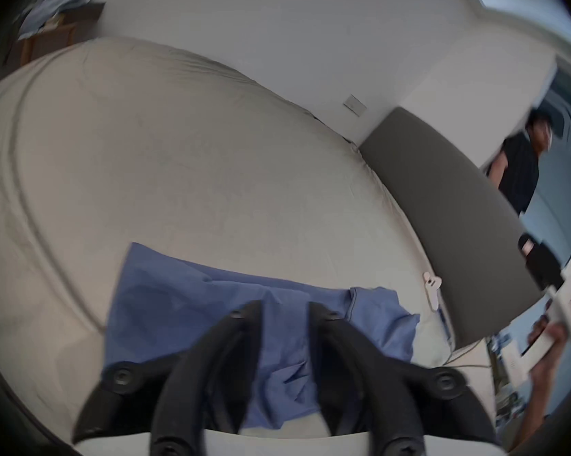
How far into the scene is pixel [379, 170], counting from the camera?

around 46.0 inches

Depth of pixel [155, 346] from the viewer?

around 4.7 inches

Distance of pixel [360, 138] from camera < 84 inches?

yes

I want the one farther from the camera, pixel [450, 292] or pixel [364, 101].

pixel [364, 101]

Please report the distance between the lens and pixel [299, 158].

around 22.3 inches

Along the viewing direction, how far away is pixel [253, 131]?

around 19.8 inches

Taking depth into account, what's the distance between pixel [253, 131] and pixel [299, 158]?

around 6.3 inches

